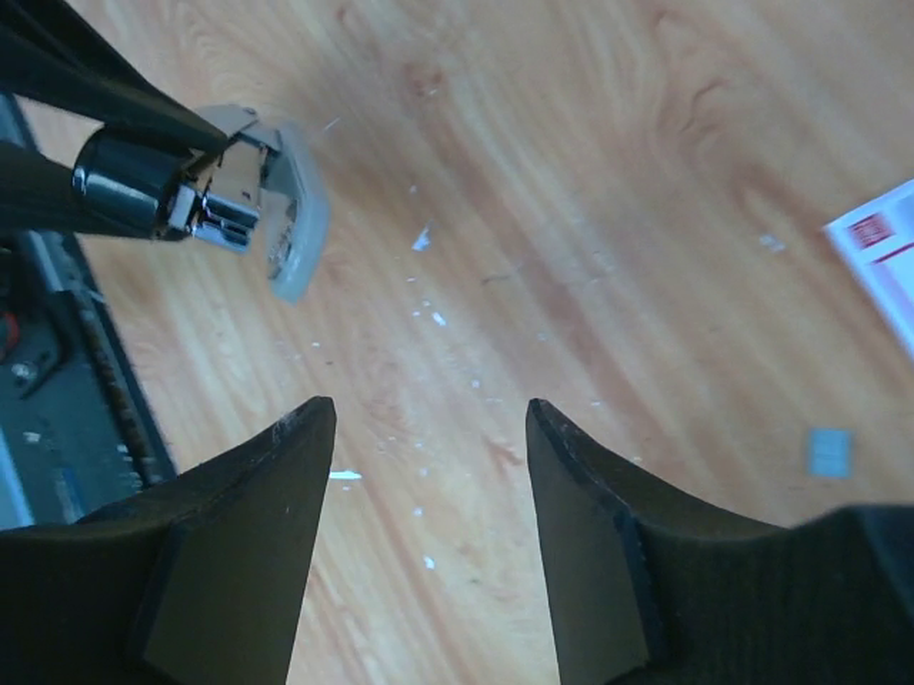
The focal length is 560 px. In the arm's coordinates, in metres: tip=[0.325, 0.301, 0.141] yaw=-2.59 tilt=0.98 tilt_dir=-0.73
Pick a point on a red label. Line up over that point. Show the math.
Red label: at (871, 231)
Going straight down, the gripper lands at: (541, 392)
Offset right in the picture ≈ 0.128 m
Offset up in the picture ≈ 0.061 m
Picture right, in the arm's axes = (cos(yaw), sin(yaw)) = (cos(-2.59), sin(-2.59)) = (-0.852, -0.524)
Picture up, in the arm's axes = (-sin(yaw), cos(yaw)) = (0.524, -0.852)
Move = offset right × picture right + offset up × picture up = 0.128 × (-0.852, -0.524) + 0.061 × (0.524, -0.852) = (-0.077, -0.119) m
Goal = tip + move = (0.325, 0.301) + (-0.077, -0.119) = (0.248, 0.182) m
Length of the move = √((-0.077)² + (-0.119)²) = 0.142 m
Lined up already (within 0.02 m)? 0.142 ≥ 0.02, so no
